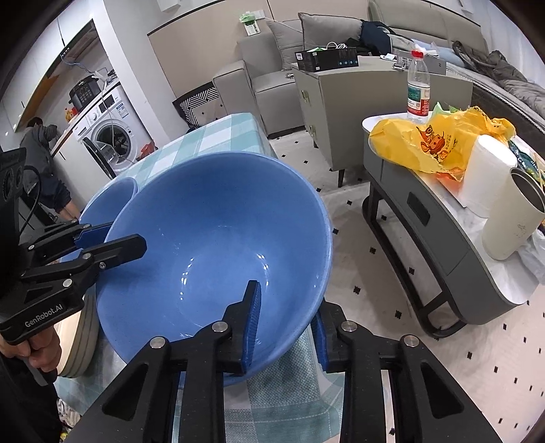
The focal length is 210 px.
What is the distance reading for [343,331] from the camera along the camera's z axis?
0.07 m

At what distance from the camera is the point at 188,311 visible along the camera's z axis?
0.527 ft

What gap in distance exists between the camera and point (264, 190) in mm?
161

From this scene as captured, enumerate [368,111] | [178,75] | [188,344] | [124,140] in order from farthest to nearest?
[178,75]
[124,140]
[368,111]
[188,344]

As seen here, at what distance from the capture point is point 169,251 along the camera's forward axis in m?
0.17

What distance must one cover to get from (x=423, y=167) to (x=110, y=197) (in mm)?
517

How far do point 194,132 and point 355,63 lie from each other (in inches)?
22.38

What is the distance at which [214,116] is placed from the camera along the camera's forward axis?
1.68 metres

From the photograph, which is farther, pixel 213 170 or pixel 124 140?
pixel 124 140

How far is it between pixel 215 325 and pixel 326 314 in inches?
1.91

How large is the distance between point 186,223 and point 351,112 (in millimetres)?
618

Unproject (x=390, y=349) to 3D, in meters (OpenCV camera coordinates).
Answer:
(0.042, 0.044, 0.064)

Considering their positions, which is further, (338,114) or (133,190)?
(338,114)

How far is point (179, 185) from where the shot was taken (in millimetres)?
167

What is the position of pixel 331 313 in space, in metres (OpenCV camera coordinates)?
(0.022, 0.035, 0.089)

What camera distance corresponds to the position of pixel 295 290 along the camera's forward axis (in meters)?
0.14

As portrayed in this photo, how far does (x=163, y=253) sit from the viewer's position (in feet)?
0.55
